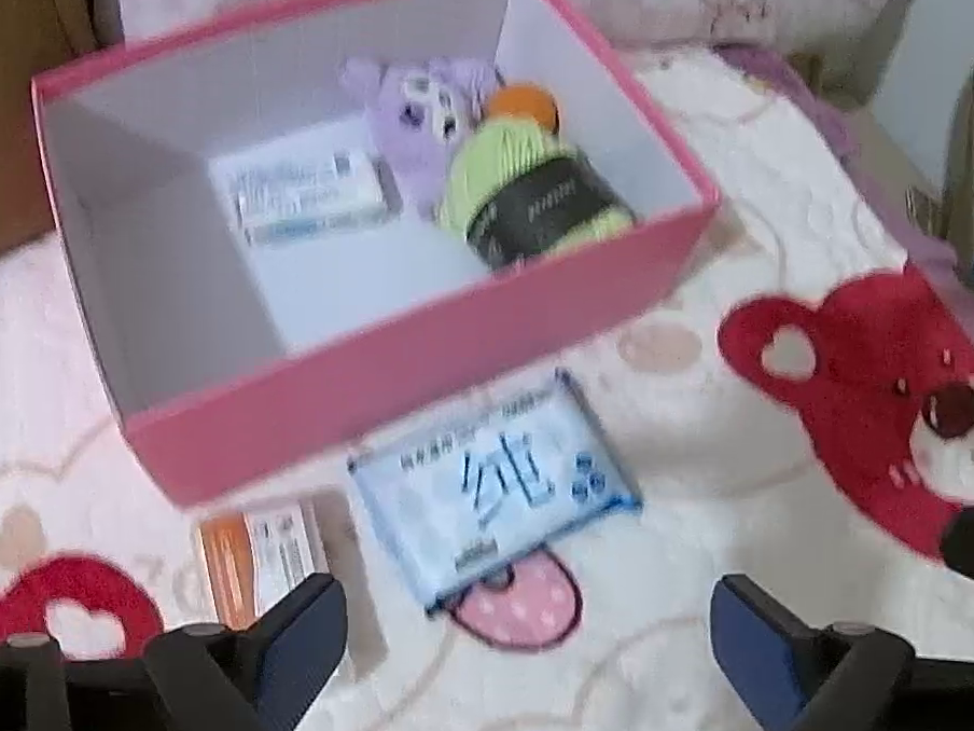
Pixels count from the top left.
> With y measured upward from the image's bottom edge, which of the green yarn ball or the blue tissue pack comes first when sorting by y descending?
the green yarn ball
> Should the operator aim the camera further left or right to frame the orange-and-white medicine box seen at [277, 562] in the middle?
left
